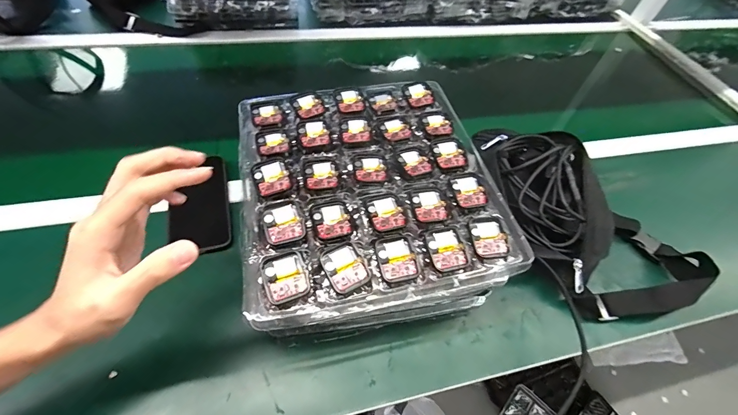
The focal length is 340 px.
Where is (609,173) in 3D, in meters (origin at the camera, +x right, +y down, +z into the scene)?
(0.436, -0.061, 0.610)

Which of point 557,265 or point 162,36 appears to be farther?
point 162,36

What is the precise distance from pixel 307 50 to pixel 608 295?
78.0cm

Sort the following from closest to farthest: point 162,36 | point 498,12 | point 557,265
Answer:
point 557,265 → point 162,36 → point 498,12

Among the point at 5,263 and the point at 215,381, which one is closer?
the point at 215,381

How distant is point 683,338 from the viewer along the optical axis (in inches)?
48.67

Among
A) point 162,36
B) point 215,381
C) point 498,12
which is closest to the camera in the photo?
point 215,381

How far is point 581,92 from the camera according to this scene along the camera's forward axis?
3.767ft

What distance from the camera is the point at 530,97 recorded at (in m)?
1.24

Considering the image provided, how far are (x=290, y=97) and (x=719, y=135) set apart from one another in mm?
884

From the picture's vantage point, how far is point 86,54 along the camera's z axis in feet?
2.43

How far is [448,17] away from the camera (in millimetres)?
862

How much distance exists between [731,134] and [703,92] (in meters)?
0.20

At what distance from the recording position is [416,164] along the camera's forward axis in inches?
14.76

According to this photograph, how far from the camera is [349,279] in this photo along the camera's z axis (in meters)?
0.30

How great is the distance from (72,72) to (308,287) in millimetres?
838

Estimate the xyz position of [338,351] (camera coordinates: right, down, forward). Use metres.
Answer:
(-0.035, 0.168, 0.393)

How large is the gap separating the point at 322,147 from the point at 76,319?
0.26 metres

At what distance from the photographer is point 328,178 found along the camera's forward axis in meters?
0.35

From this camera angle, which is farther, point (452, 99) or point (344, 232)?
point (452, 99)

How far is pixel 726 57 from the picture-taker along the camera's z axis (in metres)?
1.19

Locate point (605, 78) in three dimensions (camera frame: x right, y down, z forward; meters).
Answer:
(0.752, -0.411, 1.072)

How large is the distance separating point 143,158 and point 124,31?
0.68 m
